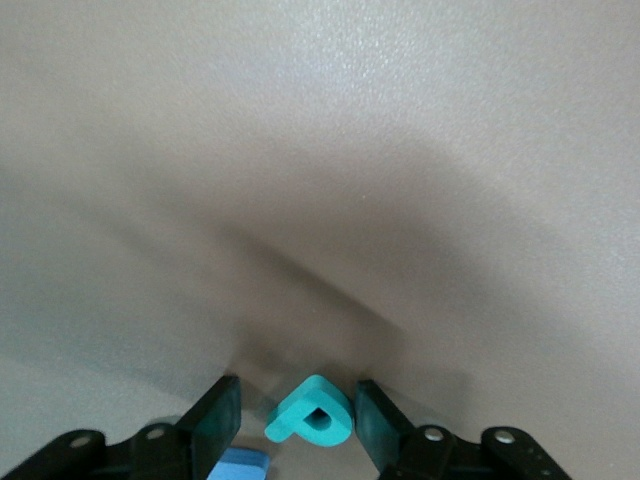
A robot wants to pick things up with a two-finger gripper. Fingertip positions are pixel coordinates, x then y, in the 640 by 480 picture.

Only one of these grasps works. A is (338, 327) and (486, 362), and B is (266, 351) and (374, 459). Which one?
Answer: B

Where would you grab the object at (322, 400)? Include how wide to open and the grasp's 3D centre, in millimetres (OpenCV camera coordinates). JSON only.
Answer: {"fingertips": [[239, 408], [380, 424]], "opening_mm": 55, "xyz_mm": [-5, 67, 151]}

